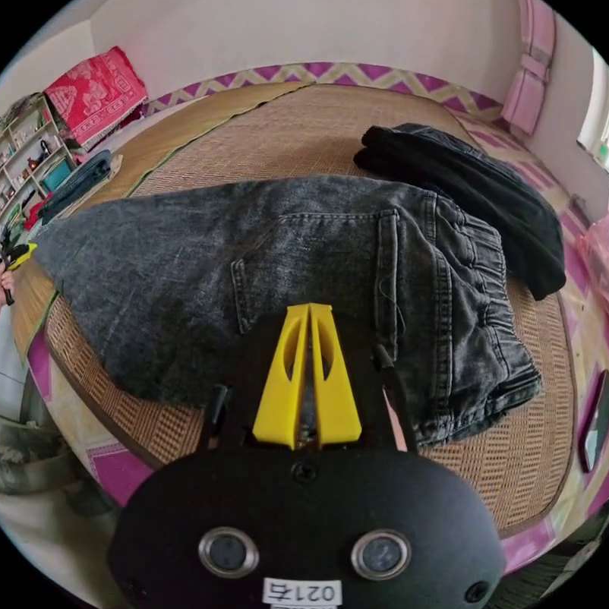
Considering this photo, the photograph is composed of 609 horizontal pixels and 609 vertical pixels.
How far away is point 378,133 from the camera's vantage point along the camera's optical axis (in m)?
0.309

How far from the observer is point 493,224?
8.42 inches

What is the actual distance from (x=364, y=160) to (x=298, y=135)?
0.786 feet

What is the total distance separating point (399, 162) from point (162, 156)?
0.670 meters

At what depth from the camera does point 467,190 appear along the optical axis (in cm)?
23.7

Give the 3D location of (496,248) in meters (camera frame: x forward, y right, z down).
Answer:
(0.187, 0.228, -0.067)

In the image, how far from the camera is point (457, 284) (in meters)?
0.166

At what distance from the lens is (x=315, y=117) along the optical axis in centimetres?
54.2

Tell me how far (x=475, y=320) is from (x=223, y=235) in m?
0.295

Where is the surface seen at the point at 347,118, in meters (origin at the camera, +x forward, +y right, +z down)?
(0.528, 0.131, -0.596)

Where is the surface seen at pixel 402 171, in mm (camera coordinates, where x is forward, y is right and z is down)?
(294, 160, -220)

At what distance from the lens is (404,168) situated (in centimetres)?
28.8

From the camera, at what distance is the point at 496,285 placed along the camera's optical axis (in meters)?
0.175

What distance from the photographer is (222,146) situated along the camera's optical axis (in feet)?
1.531

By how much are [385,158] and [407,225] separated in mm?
213

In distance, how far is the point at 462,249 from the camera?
186mm

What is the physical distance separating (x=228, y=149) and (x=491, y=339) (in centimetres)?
63.4
